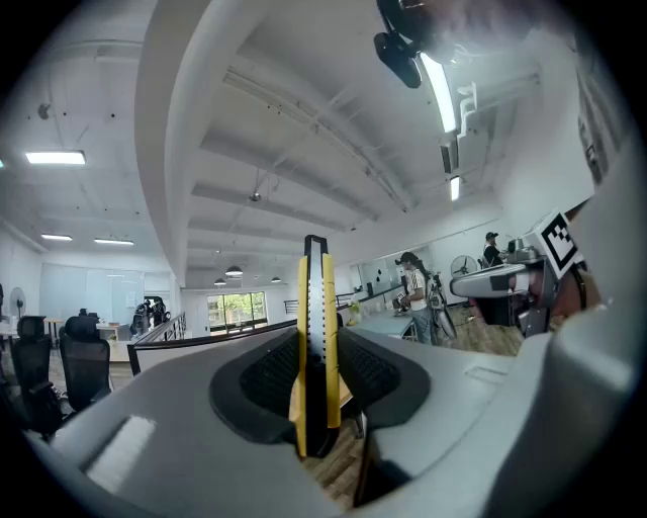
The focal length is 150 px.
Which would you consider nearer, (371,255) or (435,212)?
(435,212)

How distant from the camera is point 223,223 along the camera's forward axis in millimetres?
4418

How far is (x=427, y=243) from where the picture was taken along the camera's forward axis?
15.240 feet

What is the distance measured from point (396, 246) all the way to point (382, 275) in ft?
5.281

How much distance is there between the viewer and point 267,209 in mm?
4100

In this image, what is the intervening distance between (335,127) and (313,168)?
1172 mm

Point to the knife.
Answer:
(314, 314)

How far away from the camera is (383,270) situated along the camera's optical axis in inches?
253.63

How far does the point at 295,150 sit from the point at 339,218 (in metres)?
3.400

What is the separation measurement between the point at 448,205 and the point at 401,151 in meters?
3.066

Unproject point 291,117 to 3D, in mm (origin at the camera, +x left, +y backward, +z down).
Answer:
(388, -1539, -1804)

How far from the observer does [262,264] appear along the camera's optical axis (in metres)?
7.323

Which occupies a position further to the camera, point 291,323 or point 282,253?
point 282,253

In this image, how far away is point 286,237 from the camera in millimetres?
6134

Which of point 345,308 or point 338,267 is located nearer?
point 345,308

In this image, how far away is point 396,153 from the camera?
8.435 ft

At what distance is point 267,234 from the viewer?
555.7 centimetres

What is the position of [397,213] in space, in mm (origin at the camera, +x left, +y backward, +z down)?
(-2919, -5373, -1663)
